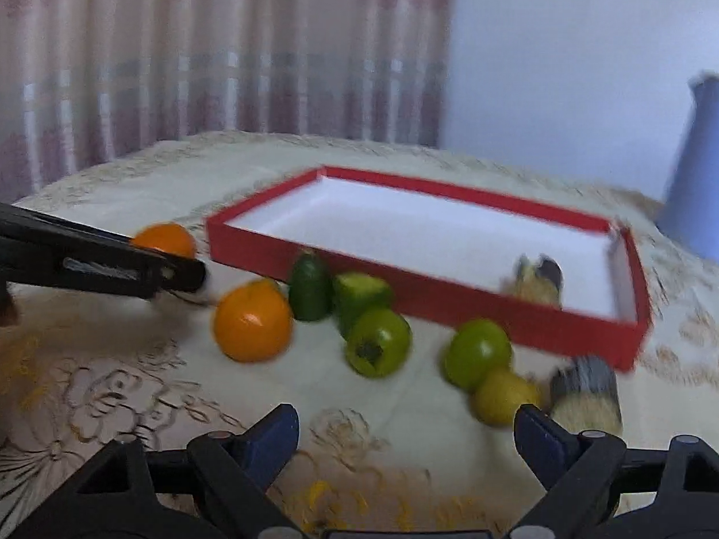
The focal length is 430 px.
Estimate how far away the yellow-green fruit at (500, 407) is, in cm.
20.0
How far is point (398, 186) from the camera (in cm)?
42.5
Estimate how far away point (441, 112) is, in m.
1.375
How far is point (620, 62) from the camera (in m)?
0.915
